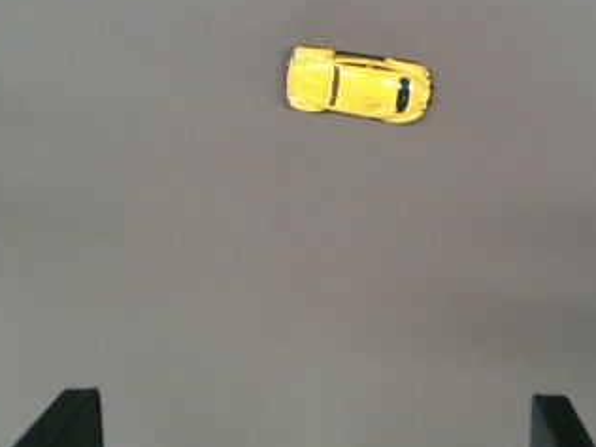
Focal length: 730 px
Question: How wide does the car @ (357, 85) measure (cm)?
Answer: Approx. 4.5cm.

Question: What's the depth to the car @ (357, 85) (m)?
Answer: Approx. 0.523m.

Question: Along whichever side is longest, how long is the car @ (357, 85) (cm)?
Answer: Approx. 10.8cm.

